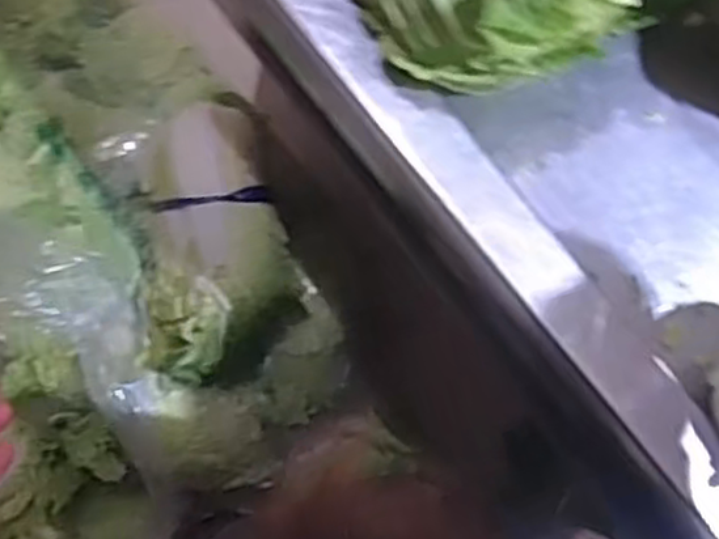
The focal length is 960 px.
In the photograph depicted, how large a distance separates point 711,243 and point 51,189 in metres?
0.807

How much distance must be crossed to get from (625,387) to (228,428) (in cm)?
63.3

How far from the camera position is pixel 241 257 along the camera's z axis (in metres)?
1.055

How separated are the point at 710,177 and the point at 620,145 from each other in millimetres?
72

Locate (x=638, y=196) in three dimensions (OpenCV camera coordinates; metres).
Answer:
(0.208, -0.055, 0.718)

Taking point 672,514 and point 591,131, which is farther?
point 591,131

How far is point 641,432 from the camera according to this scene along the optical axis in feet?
2.112

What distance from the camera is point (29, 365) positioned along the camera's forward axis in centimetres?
117.3

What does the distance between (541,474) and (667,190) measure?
647 millimetres

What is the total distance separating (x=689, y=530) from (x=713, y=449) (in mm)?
57

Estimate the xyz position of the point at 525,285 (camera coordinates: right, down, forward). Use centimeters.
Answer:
(11.2, 1.1, 65.3)

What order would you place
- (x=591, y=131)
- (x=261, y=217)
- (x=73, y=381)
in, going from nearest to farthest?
(x=591, y=131) < (x=261, y=217) < (x=73, y=381)

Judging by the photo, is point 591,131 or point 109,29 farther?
point 109,29

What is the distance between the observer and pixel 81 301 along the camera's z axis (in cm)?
117.9

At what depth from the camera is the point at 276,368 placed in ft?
3.879

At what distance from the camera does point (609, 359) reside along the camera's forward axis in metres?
0.648

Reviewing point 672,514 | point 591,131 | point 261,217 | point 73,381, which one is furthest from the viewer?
point 73,381

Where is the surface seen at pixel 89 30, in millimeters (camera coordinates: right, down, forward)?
(-349, -309, 1217)

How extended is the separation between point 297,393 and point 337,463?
0.216 m

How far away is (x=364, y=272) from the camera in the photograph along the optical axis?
1323 mm

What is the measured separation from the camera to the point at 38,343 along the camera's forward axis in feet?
3.845

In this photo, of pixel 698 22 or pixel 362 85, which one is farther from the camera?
pixel 698 22

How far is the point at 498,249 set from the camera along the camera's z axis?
65.8 cm
